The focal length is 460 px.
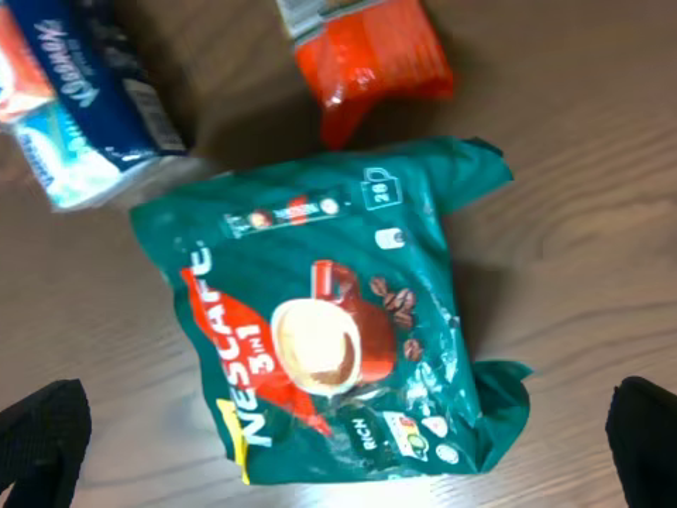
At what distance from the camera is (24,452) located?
0.253ft

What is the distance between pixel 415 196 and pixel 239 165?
0.145m

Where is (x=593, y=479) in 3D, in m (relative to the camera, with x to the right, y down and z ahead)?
(0.194, 0.172, 0.338)

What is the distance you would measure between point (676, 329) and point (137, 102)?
0.384 metres

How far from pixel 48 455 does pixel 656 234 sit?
348 millimetres

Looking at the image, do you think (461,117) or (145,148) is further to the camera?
(461,117)

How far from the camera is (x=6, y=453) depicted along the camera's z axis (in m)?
0.072

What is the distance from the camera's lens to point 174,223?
0.878 feet

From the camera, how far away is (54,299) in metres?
0.333

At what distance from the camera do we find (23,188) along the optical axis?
31.9 cm

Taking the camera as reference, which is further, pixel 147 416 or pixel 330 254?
pixel 147 416

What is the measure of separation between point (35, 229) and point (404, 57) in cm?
27.2

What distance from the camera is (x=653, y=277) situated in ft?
1.002

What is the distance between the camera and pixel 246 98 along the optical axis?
299 mm

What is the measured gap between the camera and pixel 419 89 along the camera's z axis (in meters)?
0.262

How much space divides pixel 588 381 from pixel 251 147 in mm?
290

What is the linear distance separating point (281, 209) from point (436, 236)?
78 millimetres

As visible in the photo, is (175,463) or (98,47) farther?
(175,463)

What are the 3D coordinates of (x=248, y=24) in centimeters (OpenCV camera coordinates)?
(-5.6, -14.5, 29.0)

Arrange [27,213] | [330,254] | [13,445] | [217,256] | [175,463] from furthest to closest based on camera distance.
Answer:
[175,463] > [27,213] > [217,256] > [330,254] > [13,445]

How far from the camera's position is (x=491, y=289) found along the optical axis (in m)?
0.314

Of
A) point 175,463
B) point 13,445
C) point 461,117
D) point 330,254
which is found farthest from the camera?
point 175,463

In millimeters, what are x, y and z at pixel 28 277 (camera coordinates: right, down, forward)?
(-218, 16, 331)
